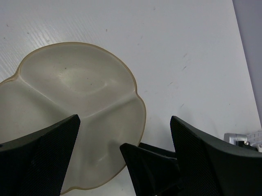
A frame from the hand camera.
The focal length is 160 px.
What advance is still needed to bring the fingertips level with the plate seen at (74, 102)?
66 mm.
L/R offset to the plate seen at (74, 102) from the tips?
Left: 79 mm.
